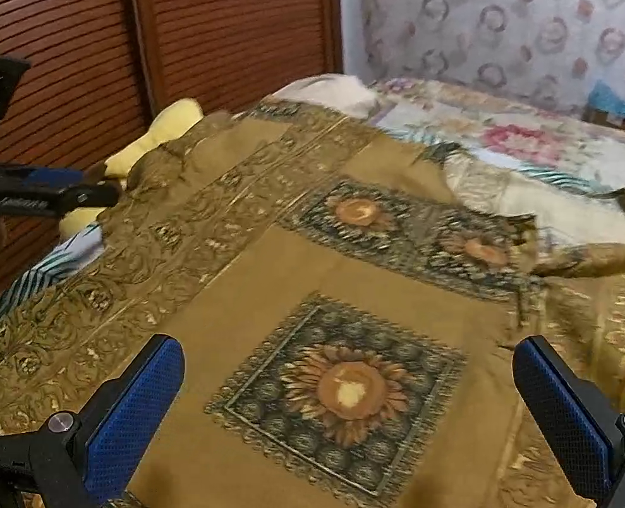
> What distance is the spot at (486, 216) from the camera at?
(a) 53.0 centimetres
(b) 34.8 centimetres
(c) 80.8 centimetres
(b) 34.8 centimetres
> What's the depth to the spot at (580, 131)?
(a) 294.8 centimetres
(b) 178.8 centimetres
(c) 486.2 centimetres
(d) 108.4 centimetres
(d) 108.4 centimetres
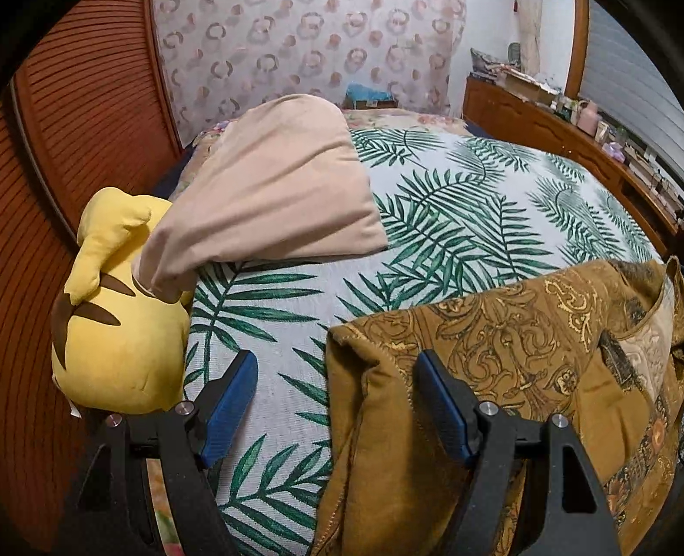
> What distance is the spot at (207, 256) from the camera at?
(a) 64.7 centimetres
(b) 15.0 centimetres
(c) 24.4 centimetres
(d) 39.8 centimetres
(b) 15.0 centimetres
> What's the depth to the spot at (356, 421)?
(a) 9.7 centimetres
(b) 4.9 centimetres
(a) 9.7 centimetres
